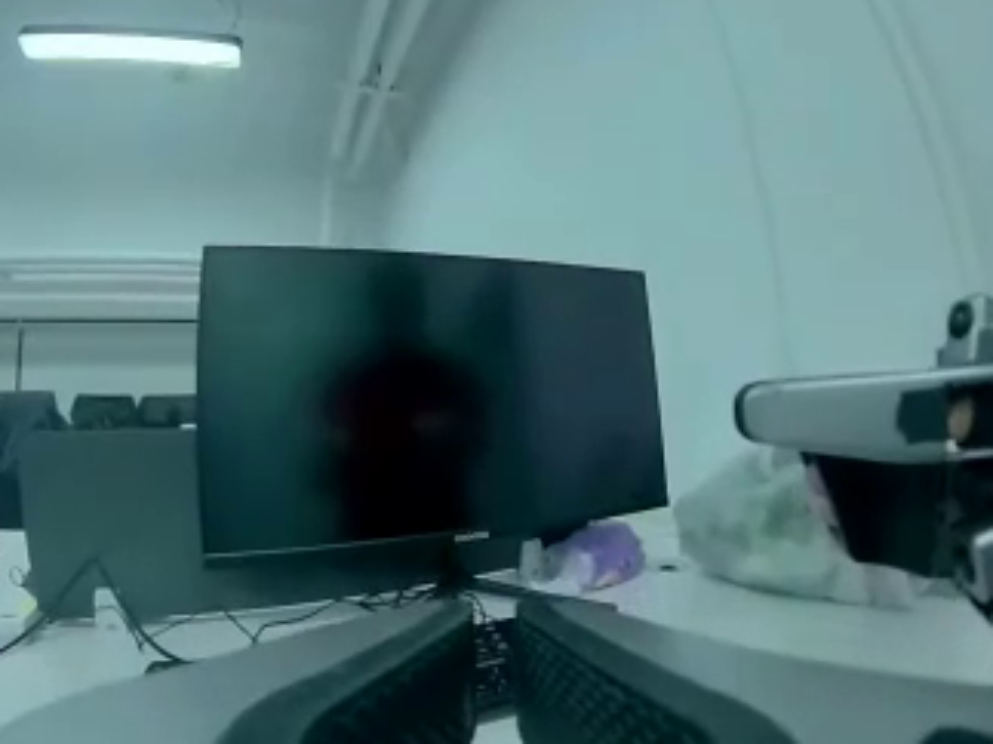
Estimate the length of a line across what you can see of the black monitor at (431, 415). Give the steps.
Physical size ≈ 35.7 cm
Endpoints: (431, 256), (431, 539)
Size in pixels = 539 − 256 = 283 px
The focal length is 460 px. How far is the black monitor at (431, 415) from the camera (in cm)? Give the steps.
Distance = focal length × physical size / size in pixels = 460 × 35.7 / 283 = 58.0 cm
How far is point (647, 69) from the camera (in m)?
0.965
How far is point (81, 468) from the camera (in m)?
0.460
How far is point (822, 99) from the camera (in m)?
0.600
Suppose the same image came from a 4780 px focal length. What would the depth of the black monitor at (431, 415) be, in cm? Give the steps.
Distance = focal length × physical size / size in pixels = 4780 × 35.7 / 283 = 603.0 cm
